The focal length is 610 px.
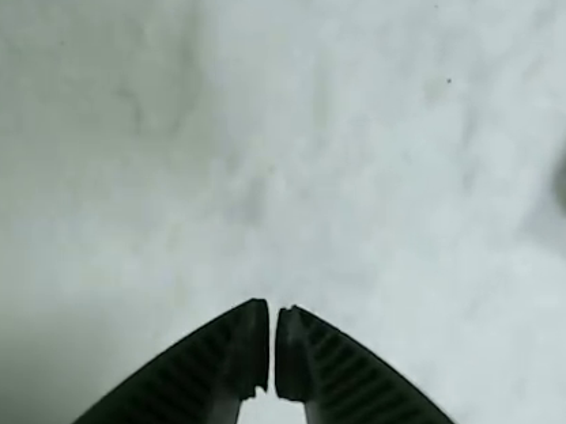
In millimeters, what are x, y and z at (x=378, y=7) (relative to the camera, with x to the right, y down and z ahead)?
(27, -57, 174)

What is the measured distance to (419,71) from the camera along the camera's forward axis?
176 millimetres

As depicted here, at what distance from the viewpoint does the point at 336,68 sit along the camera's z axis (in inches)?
6.92

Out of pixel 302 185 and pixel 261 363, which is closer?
pixel 261 363

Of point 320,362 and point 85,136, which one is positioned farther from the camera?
point 85,136

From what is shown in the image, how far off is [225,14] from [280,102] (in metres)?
0.028

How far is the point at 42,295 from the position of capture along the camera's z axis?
0.593ft

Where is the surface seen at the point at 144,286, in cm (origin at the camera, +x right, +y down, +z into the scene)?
(-4.0, 2.2, 18.1)

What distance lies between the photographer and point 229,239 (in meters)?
0.180

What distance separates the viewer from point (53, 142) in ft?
0.581

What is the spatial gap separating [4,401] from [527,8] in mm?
190

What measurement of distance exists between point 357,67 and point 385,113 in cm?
1.5

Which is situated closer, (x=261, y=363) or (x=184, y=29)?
(x=261, y=363)

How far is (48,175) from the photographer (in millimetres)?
178

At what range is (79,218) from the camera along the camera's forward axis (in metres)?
0.179

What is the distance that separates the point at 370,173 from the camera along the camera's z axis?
178 millimetres

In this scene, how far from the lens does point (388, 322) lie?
7.19 inches

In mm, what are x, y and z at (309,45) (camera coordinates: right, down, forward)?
(8, -47, 175)

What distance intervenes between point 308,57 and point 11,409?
13.5 cm

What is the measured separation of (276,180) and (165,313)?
51 millimetres

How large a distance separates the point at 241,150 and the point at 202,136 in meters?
0.012
